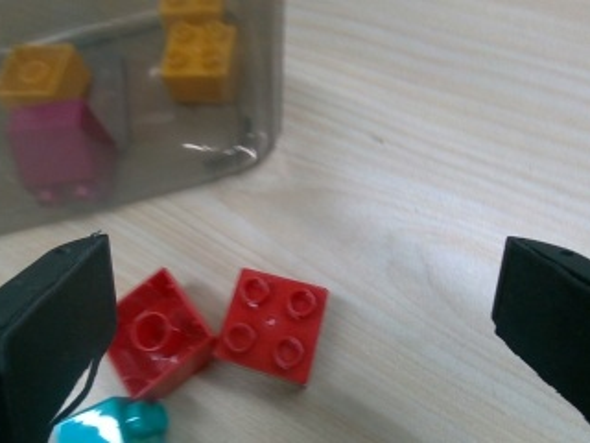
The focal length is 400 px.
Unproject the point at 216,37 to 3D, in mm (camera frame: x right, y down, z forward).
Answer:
(-38, -87, 188)

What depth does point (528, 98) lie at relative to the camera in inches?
7.61

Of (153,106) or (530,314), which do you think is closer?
(530,314)

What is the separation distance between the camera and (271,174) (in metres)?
0.18

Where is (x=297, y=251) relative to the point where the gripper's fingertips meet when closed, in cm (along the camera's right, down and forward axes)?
(0.0, 0.6, 5.2)

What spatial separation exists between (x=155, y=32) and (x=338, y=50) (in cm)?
10.5

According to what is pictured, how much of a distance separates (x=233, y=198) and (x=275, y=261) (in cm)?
3.5

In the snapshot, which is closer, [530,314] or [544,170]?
[530,314]

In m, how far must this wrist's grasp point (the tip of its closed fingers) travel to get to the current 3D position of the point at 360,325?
0.06

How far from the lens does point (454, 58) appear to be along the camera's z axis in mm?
207

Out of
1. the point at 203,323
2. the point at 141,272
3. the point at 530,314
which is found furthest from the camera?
the point at 141,272

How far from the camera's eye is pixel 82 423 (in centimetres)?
11.1

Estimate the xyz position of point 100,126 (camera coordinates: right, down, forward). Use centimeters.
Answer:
(-8.7, -4.3, 17.3)

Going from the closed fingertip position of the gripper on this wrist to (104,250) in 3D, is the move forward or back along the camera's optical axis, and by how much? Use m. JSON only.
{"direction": "back", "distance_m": 0.032}

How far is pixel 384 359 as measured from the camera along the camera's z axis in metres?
0.14

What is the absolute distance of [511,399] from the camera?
0.455 ft

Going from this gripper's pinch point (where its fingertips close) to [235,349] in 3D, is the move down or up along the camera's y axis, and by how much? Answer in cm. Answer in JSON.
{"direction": "down", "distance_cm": 3.4}

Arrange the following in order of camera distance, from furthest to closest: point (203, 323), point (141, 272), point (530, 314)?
1. point (141, 272)
2. point (203, 323)
3. point (530, 314)

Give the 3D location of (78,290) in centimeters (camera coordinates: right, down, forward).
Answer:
(-4.0, 1.3, 7.2)

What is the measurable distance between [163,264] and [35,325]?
0.10 metres

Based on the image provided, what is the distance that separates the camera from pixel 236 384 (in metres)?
0.14

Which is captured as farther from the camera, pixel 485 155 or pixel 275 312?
pixel 485 155

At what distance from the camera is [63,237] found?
6.75 inches

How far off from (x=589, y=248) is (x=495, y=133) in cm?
6.0

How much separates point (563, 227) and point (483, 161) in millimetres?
40

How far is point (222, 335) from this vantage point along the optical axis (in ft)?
0.43

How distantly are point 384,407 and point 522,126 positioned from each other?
0.14m
